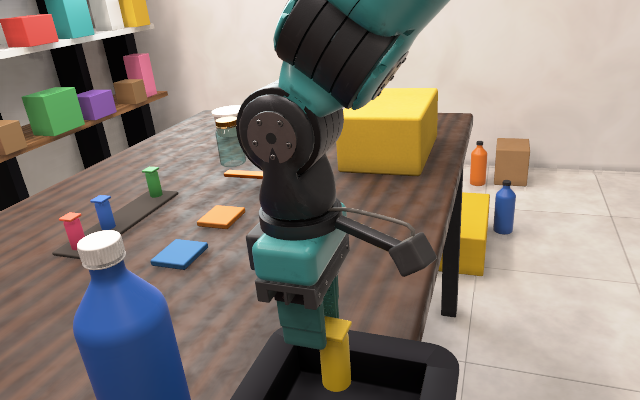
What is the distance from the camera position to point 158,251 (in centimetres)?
91.9

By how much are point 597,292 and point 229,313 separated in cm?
170.9

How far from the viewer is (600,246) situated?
2226 mm

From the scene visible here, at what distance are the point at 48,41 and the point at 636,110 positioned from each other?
10.256ft

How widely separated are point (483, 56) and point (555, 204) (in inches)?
37.98

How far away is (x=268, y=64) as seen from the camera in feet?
11.197

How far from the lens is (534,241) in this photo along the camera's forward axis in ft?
7.574

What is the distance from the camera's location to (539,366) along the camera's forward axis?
63.20 inches

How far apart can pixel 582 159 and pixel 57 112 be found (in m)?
2.941

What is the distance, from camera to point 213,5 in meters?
3.367

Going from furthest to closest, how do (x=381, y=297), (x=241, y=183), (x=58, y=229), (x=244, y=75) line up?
(x=244, y=75) → (x=241, y=183) → (x=58, y=229) → (x=381, y=297)

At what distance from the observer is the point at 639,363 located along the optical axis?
5.196 feet

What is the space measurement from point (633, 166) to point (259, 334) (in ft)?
9.758

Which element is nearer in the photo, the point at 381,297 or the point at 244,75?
the point at 381,297

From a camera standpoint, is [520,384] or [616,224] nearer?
[520,384]

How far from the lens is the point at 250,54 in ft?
11.240

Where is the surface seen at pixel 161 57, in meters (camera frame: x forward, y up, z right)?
(3.668, 1.047, -1.164)

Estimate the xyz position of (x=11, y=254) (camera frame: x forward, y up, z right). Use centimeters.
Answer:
(95.4, -10.4, -58.9)

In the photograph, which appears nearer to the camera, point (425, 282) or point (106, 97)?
point (425, 282)

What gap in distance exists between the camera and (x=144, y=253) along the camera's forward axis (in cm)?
91.7

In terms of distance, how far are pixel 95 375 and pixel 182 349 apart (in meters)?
0.279

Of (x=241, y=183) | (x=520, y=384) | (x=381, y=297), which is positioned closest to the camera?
(x=381, y=297)

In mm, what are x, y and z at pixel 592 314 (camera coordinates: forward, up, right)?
(1814, -416, 990)
